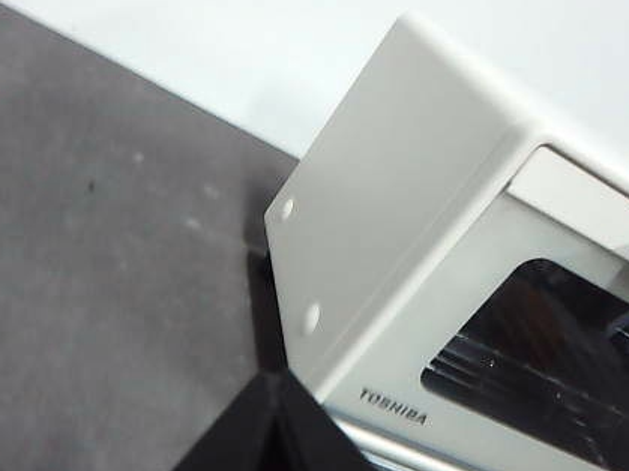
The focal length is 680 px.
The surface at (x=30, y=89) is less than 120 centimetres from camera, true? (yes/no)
yes

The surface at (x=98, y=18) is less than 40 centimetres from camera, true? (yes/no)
no

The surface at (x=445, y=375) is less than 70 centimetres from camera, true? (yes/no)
yes

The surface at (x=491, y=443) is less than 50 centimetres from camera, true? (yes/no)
yes

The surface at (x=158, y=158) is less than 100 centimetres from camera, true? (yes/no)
yes

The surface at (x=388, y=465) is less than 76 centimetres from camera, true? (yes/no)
yes

